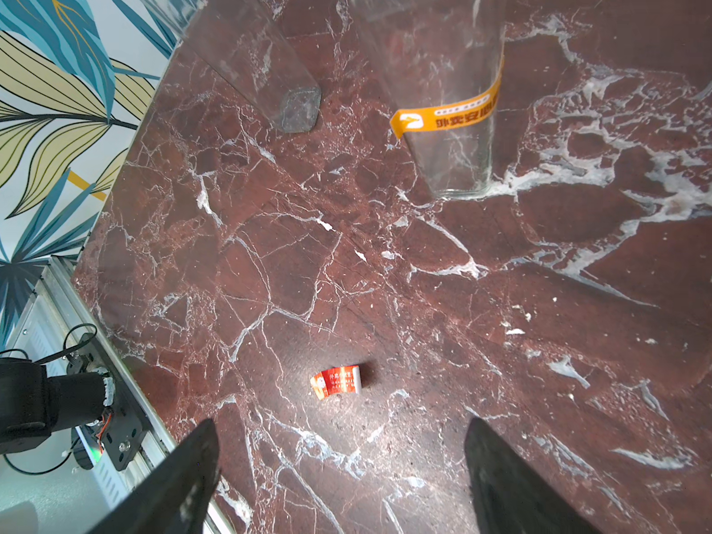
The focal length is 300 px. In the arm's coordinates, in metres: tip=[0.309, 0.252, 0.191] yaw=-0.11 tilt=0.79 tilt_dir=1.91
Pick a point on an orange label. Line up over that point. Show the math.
Orange label: pixel (451, 114)
Where the gripper would land: (425, 375)
Error right in the image ≈ 0.040 m
Error up in the image ≈ 0.134 m
Image right, in the arm's axes = (cos(yaw), sin(yaw)) = (cos(-0.11), sin(-0.11)) = (0.994, -0.110)
Image up, in the arm's axes = (-sin(yaw), cos(yaw)) = (0.110, 0.994)
Move = error right × image right + error up × image up = 0.040 × (0.994, -0.110) + 0.134 × (0.110, 0.994) = (0.055, 0.129) m
New position = tip + move = (0.309, 0.252) + (0.055, 0.129) = (0.364, 0.381) m
Length of the move = √(0.055² + 0.129²) = 0.140 m
Lined up already (within 0.02 m)? 0.140 ≥ 0.02, so no
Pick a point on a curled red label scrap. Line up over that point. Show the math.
Curled red label scrap: pixel (337, 382)
Where the gripper would land: (425, 375)
Error right in the image ≈ -0.083 m
Error up in the image ≈ -0.010 m
Image right, in the arm's axes = (cos(yaw), sin(yaw)) = (cos(-0.11), sin(-0.11)) = (0.994, -0.110)
Image up, in the arm's axes = (-sin(yaw), cos(yaw)) = (0.110, 0.994)
Move = error right × image right + error up × image up = -0.083 × (0.994, -0.110) + (-0.010) × (0.110, 0.994) = (-0.084, -0.001) m
New position = tip + move = (0.309, 0.252) + (-0.084, -0.001) = (0.225, 0.251) m
Length of the move = √((-0.084)² + (-0.001)²) = 0.084 m
Lined up already (within 0.02 m)? 0.084 ≥ 0.02, so no
